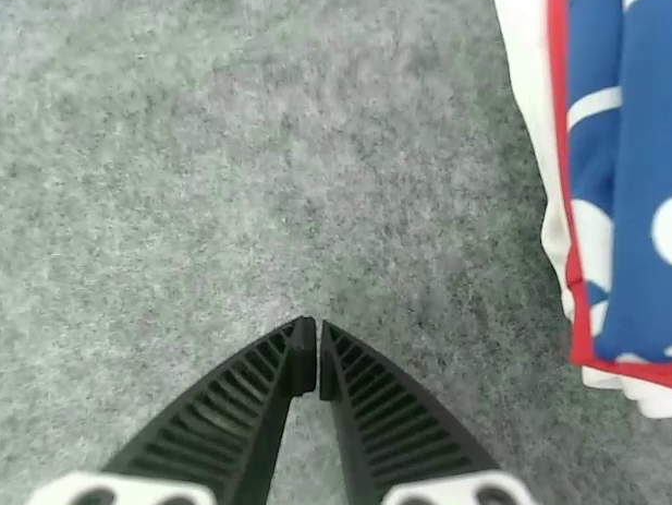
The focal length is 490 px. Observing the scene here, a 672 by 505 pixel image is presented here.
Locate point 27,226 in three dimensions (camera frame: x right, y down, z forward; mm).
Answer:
(-106, -9, 173)

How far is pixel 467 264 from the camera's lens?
0.15 meters

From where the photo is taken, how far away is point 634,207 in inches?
3.52

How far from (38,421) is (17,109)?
0.370 feet

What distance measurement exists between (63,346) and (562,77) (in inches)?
6.44

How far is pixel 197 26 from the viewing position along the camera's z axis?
0.19m

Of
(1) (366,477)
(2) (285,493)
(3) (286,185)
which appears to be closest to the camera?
(1) (366,477)

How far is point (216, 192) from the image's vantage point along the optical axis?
169 mm

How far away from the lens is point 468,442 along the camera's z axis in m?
0.09

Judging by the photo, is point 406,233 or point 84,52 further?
point 84,52

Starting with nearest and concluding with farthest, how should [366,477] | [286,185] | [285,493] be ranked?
[366,477]
[285,493]
[286,185]

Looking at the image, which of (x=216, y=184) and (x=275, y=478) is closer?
(x=275, y=478)

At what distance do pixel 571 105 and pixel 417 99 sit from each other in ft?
0.23

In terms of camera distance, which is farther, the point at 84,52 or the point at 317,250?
the point at 84,52

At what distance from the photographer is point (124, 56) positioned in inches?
7.36

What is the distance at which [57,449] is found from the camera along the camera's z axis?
0.15 meters

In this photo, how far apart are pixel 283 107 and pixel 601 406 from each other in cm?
13.9

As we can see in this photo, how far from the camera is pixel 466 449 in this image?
0.09m

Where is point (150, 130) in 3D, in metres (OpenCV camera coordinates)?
(-0.066, -0.044, 0.178)

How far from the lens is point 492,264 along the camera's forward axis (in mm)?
154

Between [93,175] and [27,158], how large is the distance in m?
0.03

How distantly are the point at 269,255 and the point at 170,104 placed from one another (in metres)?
0.07

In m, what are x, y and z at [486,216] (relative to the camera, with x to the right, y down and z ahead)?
(0.049, -0.012, 0.158)
